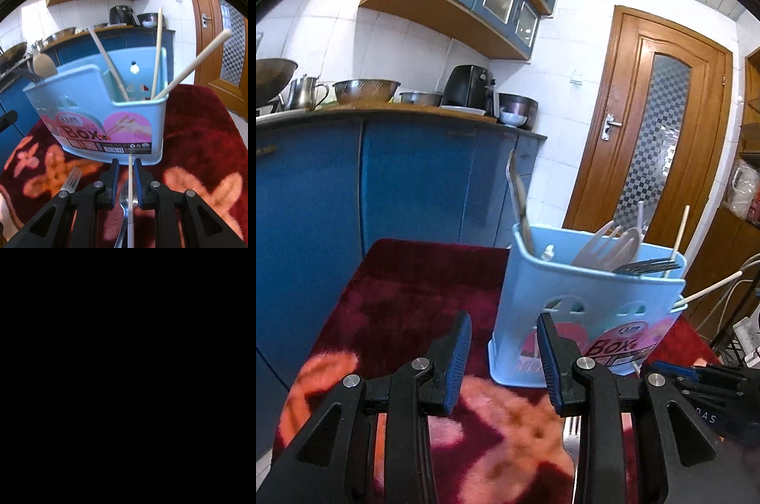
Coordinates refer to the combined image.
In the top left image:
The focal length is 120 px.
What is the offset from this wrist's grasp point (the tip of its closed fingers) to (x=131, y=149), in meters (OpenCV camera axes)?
(0.006, -0.014, 0.016)

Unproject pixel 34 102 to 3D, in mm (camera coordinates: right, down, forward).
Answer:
(-127, -33, 129)

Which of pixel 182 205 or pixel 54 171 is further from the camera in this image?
pixel 54 171

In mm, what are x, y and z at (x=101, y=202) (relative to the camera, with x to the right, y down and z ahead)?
(-15, 51, 63)

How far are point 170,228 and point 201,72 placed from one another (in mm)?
1490

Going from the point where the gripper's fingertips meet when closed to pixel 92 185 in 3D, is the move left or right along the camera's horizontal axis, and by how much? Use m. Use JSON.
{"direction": "left", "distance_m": 0.026}

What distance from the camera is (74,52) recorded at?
20.38 inches

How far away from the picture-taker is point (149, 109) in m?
0.098

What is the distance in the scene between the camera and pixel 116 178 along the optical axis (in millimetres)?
87

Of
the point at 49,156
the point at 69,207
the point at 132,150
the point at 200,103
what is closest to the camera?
the point at 69,207

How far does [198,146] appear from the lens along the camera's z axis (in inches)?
6.52

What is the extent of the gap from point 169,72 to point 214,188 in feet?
4.719

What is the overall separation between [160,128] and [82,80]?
8.8 cm

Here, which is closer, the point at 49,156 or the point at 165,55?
the point at 165,55

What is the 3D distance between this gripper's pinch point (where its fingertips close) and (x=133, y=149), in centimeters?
2.3

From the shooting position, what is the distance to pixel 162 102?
93 millimetres

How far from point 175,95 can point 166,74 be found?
21.1 cm

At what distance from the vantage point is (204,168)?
136 mm

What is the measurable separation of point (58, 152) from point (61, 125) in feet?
0.335

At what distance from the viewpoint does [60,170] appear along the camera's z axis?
6.67 inches

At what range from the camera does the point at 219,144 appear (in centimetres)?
15.7

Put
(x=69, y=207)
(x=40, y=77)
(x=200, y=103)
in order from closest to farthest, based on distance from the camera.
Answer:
(x=69, y=207)
(x=40, y=77)
(x=200, y=103)

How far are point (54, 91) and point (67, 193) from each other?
9.4 centimetres

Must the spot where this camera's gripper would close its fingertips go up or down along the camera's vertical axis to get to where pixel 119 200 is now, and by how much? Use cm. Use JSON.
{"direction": "down", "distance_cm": 4.8}

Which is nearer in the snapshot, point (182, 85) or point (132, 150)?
point (132, 150)

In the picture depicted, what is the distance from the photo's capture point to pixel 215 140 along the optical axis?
6.50 inches

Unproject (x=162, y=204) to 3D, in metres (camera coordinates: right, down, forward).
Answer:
(0.023, 0.047, 0.054)
